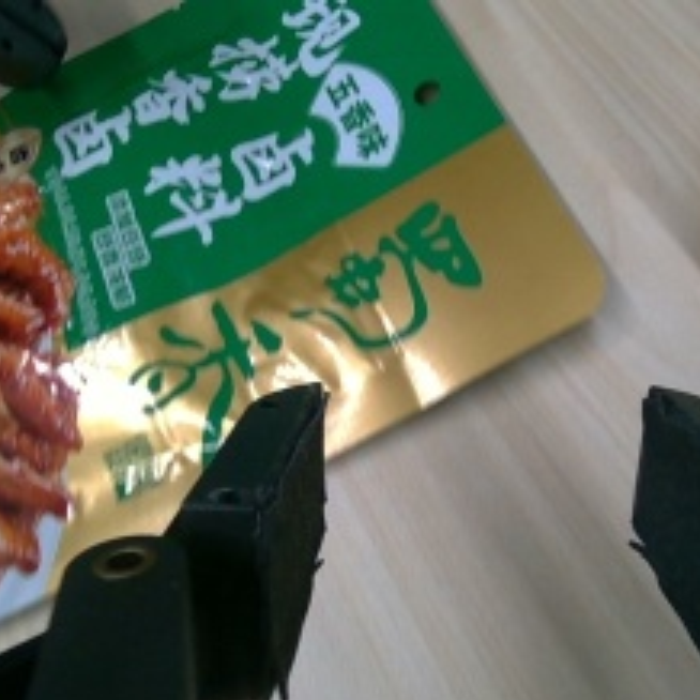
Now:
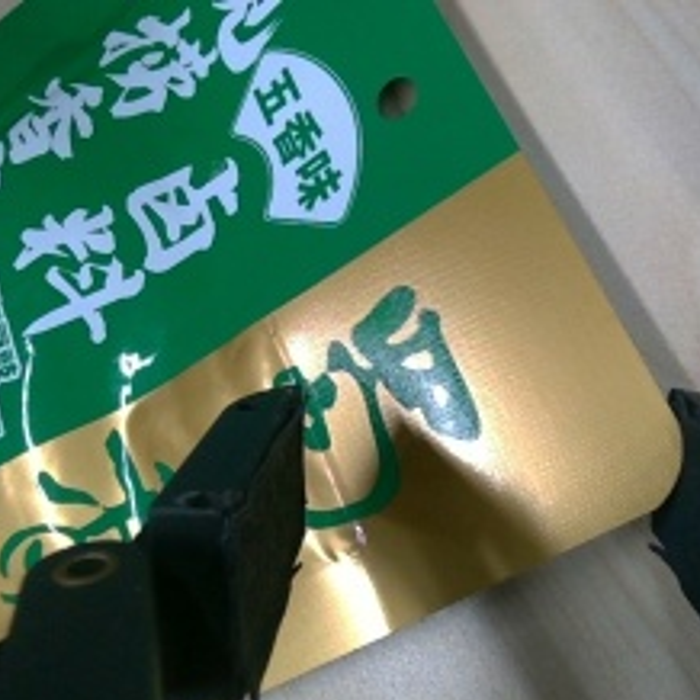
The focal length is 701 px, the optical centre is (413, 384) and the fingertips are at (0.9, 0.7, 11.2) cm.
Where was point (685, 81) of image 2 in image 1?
[604, 101]
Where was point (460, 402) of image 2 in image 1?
[469, 267]
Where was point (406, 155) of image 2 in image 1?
[432, 125]
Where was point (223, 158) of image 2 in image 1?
[302, 128]
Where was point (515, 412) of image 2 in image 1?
[506, 269]
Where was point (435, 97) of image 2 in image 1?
[452, 92]
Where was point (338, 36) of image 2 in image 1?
[387, 56]
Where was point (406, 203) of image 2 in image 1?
[432, 153]
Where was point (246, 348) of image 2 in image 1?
[320, 243]
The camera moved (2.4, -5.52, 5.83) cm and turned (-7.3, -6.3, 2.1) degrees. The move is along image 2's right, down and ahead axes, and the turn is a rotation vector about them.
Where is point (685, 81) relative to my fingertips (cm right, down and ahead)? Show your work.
Match in image 1: (604, 101)
Lens distortion: small
Corrected for the turn = (604, 101) rotated by (7.3, 6.3, -2.1) degrees = (692, -32)
Parallax in y = -32 - 81 = -113 px
Pixels from centre = -32 - 384 = -416 px
Depth = (focal length · move down - pixels from centre · move ahead) / parallax = (701 · (-5.52) - (-416) · 5.83) / (-113) = (-3869.52 - (-2425.28)) / (-113) = -1444.24 / (-113) = 12.8 cm
Right of the camera = (x - centre x) · depth / focal length = (685 - 413) · 12.8 / 701 = 5.0 cm
Down from the camera = (y - centre y) · depth / focal length = (81 - 384) · 12.8 / 701 = -5.5 cm
Offset = (right, down, depth) - fingertips = (5.0, -5.5, 12.8) - (0.9, 0.7, 11.2) = (4.1, -6.2, 1.6) cm
Between the fingers? no
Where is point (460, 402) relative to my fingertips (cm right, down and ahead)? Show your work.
Match in image 1: (469, 267)
Lens distortion: small
Corrected for the turn = (469, 267) rotated by (7.3, 6.3, -2.1) degrees = (544, 167)
Parallax in y = 167 - 402 = -235 px
Pixels from centre = 167 - 384 = -217 px
Depth = (focal length · move down - pixels from centre · move ahead) / parallax = (701 · (-5.52) - (-217) · 5.83) / (-235) = (-3869.52 - (-1265.11)) / (-235) = -2604.41 / (-235) = 11.1 cm
Right of the camera = (x - centre x) · depth / focal length = (460 - 413) · 11.1 / 701 = 0.7 cm
Down from the camera = (y - centre y) · depth / focal length = (402 - 384) · 11.1 / 701 = 0.3 cm
Offset = (right, down, depth) - fingertips = (0.7, 0.3, 11.1) - (0.9, 0.7, 11.2) = (-0.2, -0.4, -0.1) cm
Between the fingers? yes
